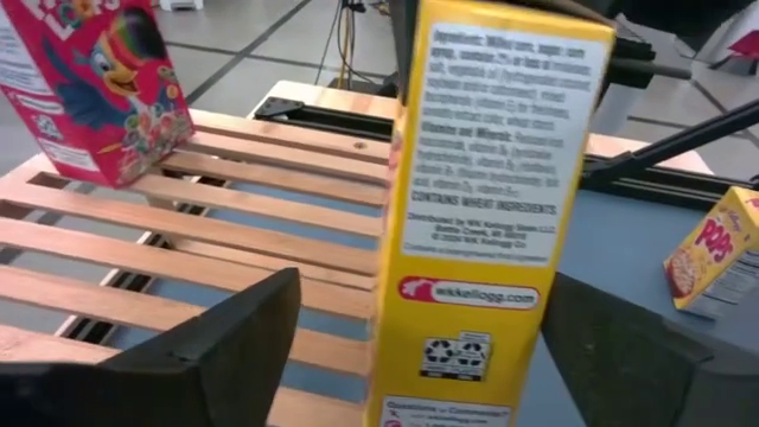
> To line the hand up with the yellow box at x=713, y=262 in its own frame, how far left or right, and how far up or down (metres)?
0.321 right and 0.118 down
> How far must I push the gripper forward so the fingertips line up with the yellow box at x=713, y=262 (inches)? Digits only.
9.8
